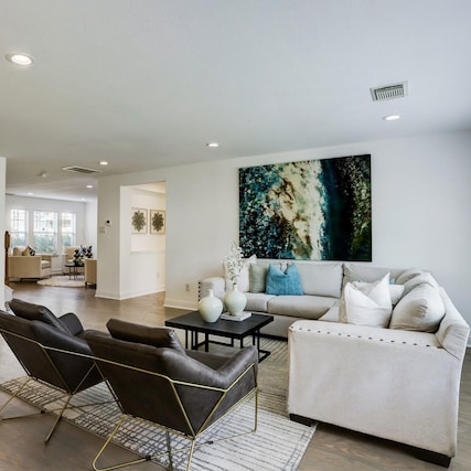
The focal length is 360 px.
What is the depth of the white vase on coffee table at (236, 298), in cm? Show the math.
Edge pixels: (235, 283), (235, 316)
Real span: about 34.3 cm
Span in pixels = 316 - 283 = 33 px
Depth = focal length * real span / span in pixels = 360 * 34.3 / 33 = 374.2 cm
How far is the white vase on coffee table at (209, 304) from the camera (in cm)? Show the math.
Edge pixels: (200, 298), (218, 319)
Real span: about 27.1 cm
Span in pixels = sqrt((218 - 200)^2 + (319 - 298)^2) = 28 px
Depth = focal length * real span / span in pixels = 360 * 27.1 / 28 = 348.4 cm
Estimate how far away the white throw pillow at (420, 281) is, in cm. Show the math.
Edge pixels: (403, 292), (438, 285)
Real span: about 34.7 cm
Span in pixels = sqrt((438 - 403)^2 + (292 - 285)^2) = 36 px
Depth = focal length * real span / span in pixels = 360 * 34.7 / 36 = 347.0 cm
